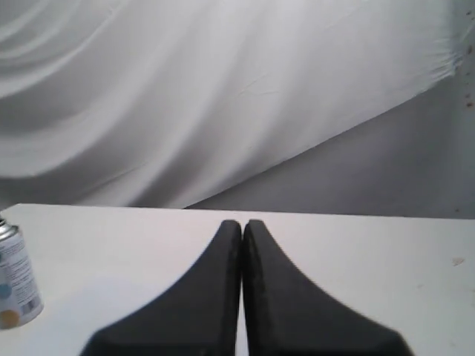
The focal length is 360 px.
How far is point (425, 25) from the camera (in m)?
0.778
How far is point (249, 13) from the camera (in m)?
0.891
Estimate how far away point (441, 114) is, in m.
0.802
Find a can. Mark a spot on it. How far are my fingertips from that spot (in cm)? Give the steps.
Where the fingertips would meet: pixel (241, 265), depth: about 12.0 cm
Can: pixel (15, 278), depth: about 50.7 cm
Ahead = object depth - fingertip depth = 50.7 - 12.0 = 38.7 cm
Right of the fingertips: about -30.6 cm
Down from the fingertips: about 12.6 cm
Straight-line distance = sqrt(ahead^2 + right^2 + down^2) = sqrt(38.7^2 + (-30.6)^2 + 12.6^2) = 50.9 cm
